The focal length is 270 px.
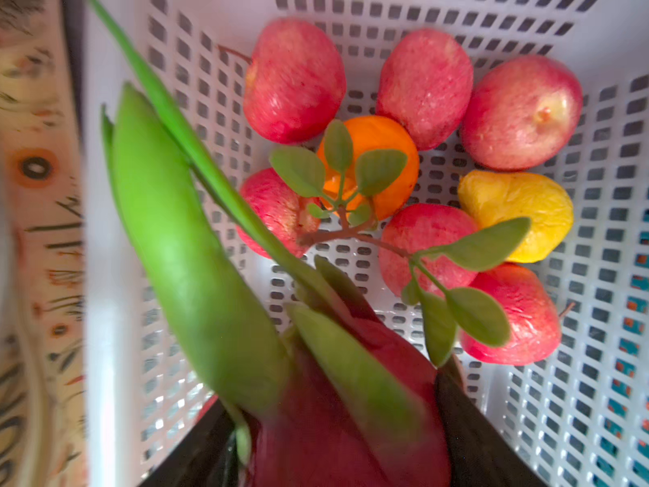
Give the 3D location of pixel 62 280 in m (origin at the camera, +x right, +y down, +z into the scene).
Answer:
(-0.201, 0.026, 0.220)

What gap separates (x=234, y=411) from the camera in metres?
0.073

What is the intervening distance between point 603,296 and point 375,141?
5.97 inches

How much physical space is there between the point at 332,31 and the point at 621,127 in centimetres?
16.9

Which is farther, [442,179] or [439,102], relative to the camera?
[442,179]

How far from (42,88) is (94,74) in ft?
0.555

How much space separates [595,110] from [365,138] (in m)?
0.140

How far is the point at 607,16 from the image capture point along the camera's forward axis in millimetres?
131

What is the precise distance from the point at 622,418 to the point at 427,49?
20.6 centimetres

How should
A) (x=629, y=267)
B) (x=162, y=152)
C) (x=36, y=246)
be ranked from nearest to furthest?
(x=162, y=152) < (x=629, y=267) < (x=36, y=246)

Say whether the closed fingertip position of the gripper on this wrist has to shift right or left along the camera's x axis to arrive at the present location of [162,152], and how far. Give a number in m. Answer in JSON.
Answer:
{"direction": "left", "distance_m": 0.043}

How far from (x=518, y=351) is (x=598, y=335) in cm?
4.8

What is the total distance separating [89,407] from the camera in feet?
0.389

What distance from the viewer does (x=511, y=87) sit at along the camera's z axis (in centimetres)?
13.9

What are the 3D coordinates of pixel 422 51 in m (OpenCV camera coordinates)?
(0.051, -0.093, 0.136)

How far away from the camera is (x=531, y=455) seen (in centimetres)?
18.2

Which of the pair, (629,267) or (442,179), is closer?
(629,267)

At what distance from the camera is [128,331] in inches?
4.67

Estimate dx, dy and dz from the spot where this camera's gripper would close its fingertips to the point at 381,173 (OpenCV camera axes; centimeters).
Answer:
(2.4, -8.0, 3.4)

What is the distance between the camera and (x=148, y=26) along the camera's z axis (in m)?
0.108

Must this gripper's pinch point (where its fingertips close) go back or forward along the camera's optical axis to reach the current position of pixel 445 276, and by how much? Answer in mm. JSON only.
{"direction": "forward", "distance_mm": 52}

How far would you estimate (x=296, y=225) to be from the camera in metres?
0.153

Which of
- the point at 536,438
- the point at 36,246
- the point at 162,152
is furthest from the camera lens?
the point at 36,246

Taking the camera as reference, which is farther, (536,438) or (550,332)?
(536,438)

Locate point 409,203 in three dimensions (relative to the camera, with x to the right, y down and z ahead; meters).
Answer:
(0.063, -0.028, 0.199)

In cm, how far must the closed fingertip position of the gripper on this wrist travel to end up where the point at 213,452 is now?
4.1

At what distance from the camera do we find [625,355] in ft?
0.444
